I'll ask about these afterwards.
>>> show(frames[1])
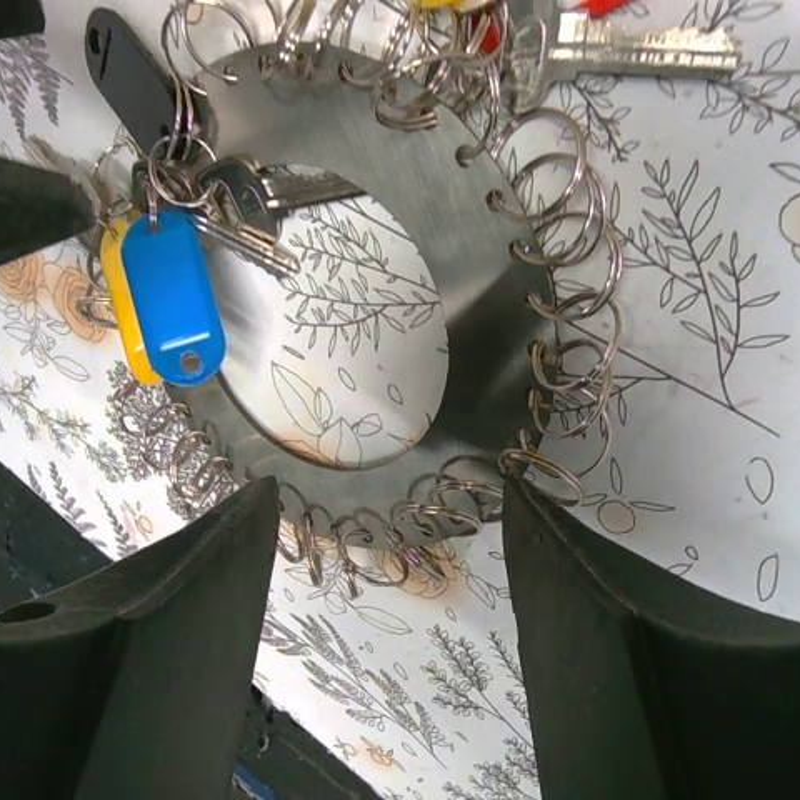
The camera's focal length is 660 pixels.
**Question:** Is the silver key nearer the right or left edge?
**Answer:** Right

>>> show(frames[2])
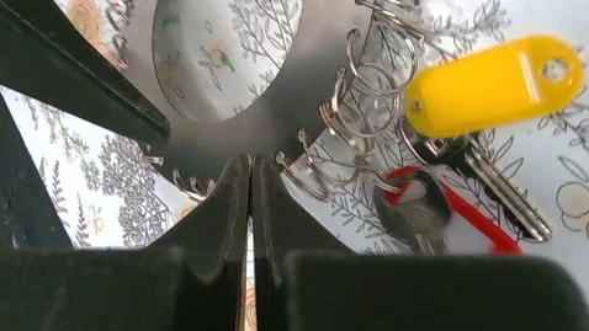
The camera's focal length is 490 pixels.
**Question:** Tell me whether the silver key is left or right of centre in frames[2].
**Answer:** Right

